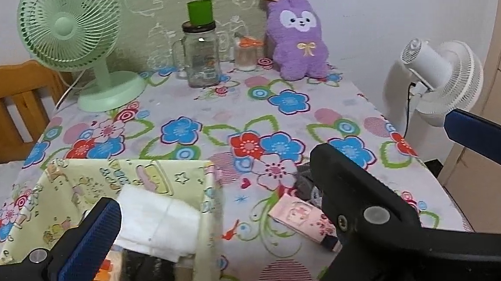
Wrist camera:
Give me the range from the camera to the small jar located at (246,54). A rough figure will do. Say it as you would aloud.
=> Six hundred twenty millimetres
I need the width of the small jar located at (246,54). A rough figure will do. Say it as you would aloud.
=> Sixty-six millimetres
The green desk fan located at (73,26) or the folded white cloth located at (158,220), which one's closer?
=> The folded white cloth
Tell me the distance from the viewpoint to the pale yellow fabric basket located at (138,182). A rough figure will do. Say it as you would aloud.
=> Two hundred seventy millimetres
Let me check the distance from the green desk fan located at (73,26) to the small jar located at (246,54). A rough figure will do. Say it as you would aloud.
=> Three hundred ninety-one millimetres
